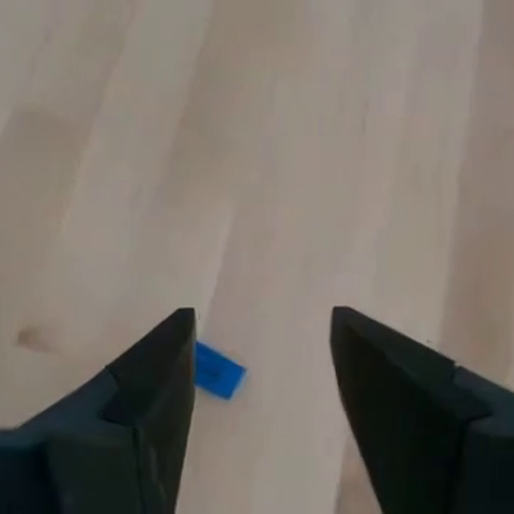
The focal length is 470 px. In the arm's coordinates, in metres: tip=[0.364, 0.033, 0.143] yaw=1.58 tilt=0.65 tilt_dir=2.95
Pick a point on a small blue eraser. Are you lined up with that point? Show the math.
Small blue eraser: pixel (220, 367)
Going straight down, the gripper lands at: (197, 363)
Gap right in the image ≈ 0.012 m
Gap up in the image ≈ -0.002 m
Image right, in the arm's axes = (cos(yaw), sin(yaw)) = (cos(1.58), sin(1.58)) = (-0.009, 1.000)
Image up, in the arm's axes = (-sin(yaw), cos(yaw)) = (-1.000, -0.009)
Move = gap right · image right + gap up · image up = 0.012 · (-0.009, 1.000) + (-0.002) · (-1.000, -0.009) = (0.002, 0.012) m
Target = tip + move = (0.364, 0.033) + (0.002, 0.012) = (0.366, 0.045) m
Distance to move = √(0.002² + 0.012²) = 0.012 m
Lined up (within 0.02 m)? 0.012 < 0.02, so yes
